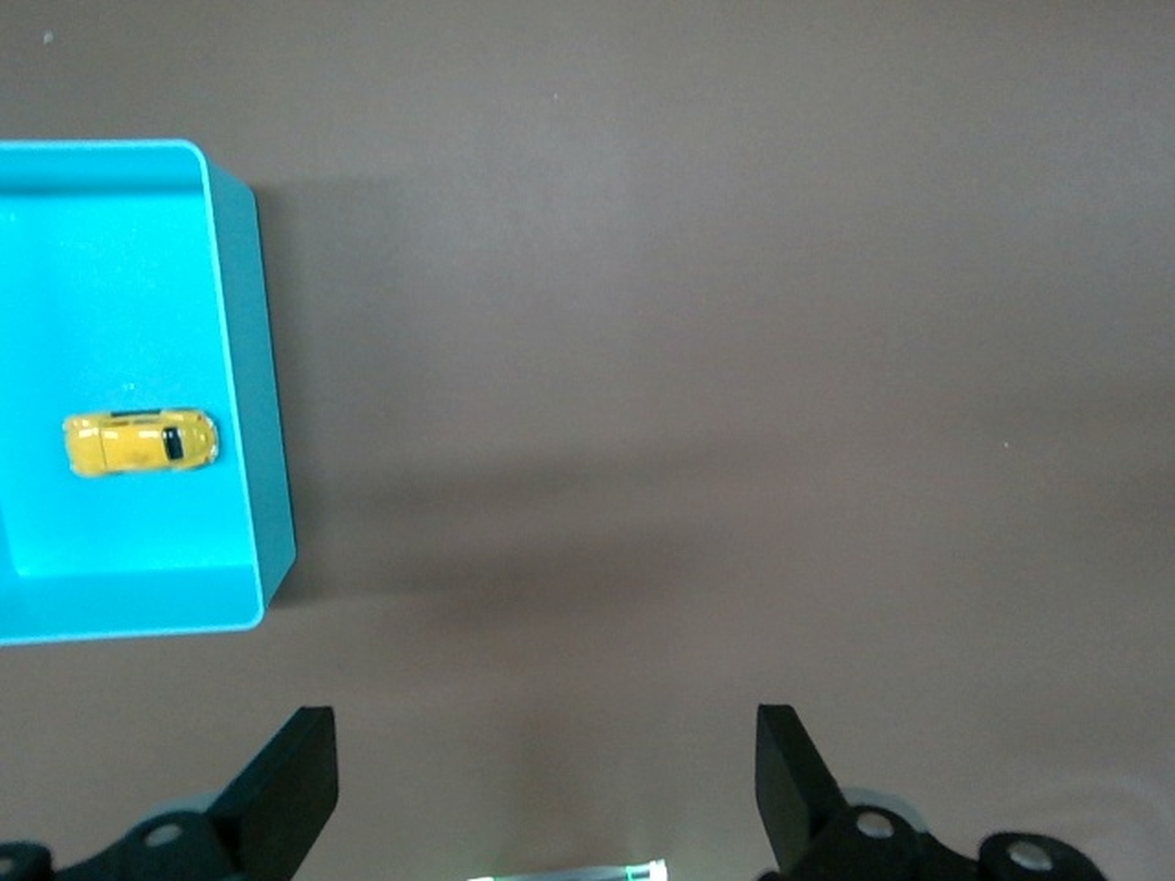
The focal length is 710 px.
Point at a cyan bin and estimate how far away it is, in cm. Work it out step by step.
Pixel: (252, 443)
Opposite edges: (147, 140), (147, 634)
Size in the image = 634 − 140 = 494 px
Actual size ≈ 32.9 cm
Depth = focal length × actual size ÷ size in the image = 710 × 32.9 ÷ 494 = 47.3 cm
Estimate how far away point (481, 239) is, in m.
0.55
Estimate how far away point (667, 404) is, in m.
0.59
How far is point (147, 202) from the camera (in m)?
0.53
